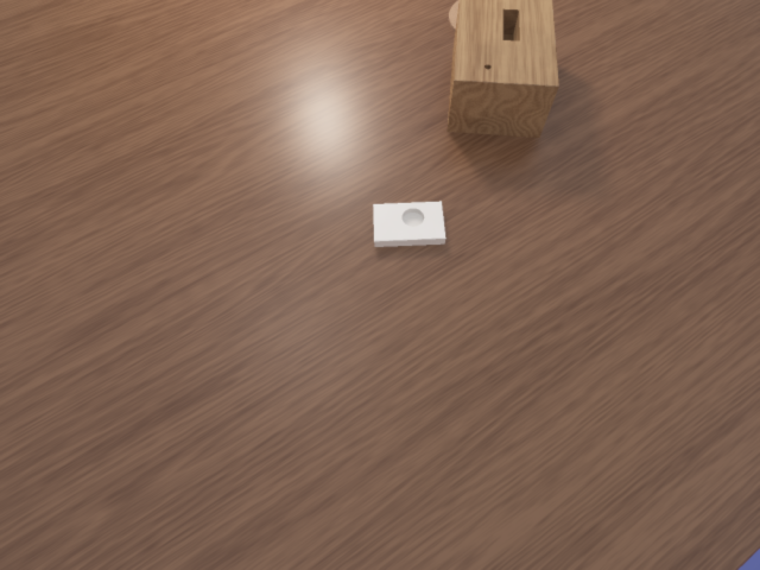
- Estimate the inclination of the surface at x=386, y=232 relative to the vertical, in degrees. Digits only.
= 90
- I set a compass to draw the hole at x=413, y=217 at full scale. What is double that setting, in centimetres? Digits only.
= 2.0
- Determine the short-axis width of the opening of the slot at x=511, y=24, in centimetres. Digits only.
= 1.6
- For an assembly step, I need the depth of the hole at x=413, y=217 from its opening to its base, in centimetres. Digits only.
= 0.7
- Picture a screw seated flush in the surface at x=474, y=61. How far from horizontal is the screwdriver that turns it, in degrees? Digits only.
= 90
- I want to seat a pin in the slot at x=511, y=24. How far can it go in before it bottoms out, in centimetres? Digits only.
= 2.7
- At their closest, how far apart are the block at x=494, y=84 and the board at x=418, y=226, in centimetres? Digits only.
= 9.8
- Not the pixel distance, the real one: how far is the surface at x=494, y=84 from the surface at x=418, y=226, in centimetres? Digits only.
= 14.9
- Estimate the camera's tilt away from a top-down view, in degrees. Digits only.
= 27
